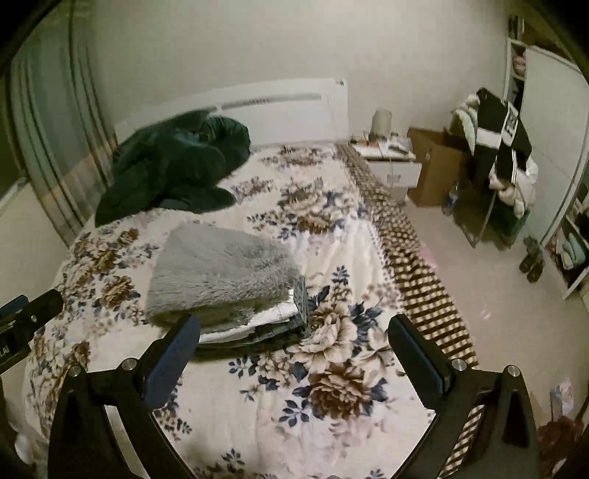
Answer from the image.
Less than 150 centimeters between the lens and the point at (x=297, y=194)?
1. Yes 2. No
1.

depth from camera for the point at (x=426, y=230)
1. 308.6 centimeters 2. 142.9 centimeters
2.

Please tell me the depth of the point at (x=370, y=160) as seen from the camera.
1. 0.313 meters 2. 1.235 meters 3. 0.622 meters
2.

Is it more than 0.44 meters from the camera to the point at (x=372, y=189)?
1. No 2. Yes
2.

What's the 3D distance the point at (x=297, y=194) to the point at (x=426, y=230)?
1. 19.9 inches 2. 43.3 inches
2.

